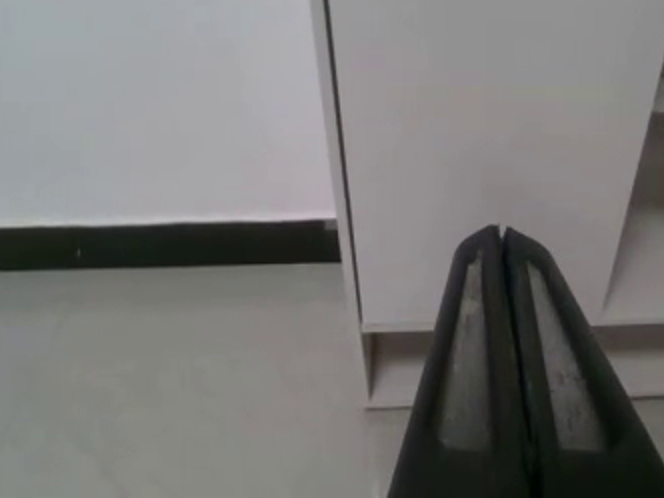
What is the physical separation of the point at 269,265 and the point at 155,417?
0.280 meters

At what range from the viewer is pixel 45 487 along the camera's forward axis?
80.0 cm

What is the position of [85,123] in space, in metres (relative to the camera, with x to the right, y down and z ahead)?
(-0.308, -0.159, 0.911)

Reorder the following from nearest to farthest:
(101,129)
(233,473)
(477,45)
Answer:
(477,45) → (233,473) → (101,129)

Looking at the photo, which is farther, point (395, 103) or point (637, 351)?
point (637, 351)

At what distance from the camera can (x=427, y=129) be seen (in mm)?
538

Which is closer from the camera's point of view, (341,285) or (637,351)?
(637,351)

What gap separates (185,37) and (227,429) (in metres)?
0.470

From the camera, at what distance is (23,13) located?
82.7cm

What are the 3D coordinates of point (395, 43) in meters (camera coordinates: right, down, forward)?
(0.048, -0.153, 0.493)

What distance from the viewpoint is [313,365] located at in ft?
2.885

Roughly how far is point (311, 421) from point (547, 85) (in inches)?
19.71

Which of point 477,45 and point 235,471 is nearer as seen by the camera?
point 477,45

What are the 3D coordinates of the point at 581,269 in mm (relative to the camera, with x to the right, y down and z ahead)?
(248, 19, 628)

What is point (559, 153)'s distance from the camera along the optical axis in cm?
54.6

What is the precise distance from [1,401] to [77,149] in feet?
1.100

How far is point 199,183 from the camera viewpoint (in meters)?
0.956

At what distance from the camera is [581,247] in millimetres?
612

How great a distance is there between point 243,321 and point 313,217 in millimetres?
177

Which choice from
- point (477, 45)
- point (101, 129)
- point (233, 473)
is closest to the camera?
point (477, 45)

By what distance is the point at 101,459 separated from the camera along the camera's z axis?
81.6 centimetres

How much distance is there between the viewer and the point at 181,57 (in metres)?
0.842

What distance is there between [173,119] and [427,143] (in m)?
0.453
